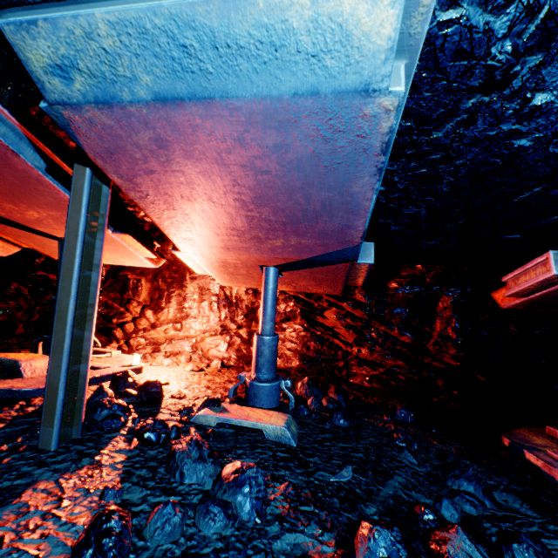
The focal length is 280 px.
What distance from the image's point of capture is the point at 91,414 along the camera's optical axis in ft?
6.87

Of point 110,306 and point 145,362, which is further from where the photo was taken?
point 110,306

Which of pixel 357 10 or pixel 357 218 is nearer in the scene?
pixel 357 10

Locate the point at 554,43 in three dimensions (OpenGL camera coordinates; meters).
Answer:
(1.16, 0.99, -1.17)

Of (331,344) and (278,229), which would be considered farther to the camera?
(331,344)

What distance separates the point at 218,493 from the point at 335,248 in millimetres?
1777

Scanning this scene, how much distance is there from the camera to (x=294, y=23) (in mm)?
974

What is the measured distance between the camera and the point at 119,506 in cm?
132

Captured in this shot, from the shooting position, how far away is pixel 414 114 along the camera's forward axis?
1.44 m

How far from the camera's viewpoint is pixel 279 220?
2002 mm

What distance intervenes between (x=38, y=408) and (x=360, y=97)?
118 inches

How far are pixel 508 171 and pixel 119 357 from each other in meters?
4.87

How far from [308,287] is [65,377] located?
2.37 meters

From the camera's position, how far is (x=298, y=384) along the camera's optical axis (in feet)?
11.3

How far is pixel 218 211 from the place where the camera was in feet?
6.57

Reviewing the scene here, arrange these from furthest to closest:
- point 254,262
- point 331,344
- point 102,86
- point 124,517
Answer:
point 331,344, point 254,262, point 102,86, point 124,517

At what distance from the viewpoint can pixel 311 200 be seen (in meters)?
1.75

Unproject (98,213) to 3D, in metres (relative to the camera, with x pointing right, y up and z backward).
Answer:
(-1.24, 0.45, -1.93)

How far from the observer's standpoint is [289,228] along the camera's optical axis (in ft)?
6.86

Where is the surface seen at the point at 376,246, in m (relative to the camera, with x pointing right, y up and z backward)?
(0.94, 0.32, -2.71)

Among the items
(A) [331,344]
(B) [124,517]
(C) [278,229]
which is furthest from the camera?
(A) [331,344]

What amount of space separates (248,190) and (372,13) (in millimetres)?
1011

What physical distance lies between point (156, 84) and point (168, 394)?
271 centimetres
